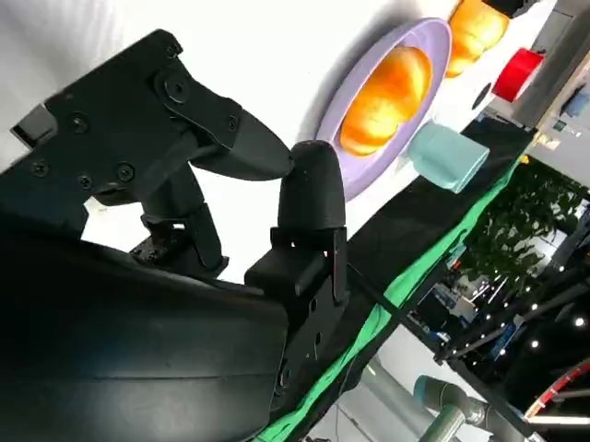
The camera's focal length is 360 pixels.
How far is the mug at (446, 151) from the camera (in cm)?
51.7
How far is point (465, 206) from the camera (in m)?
1.01
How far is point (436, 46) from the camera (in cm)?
34.1
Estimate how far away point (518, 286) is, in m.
4.43
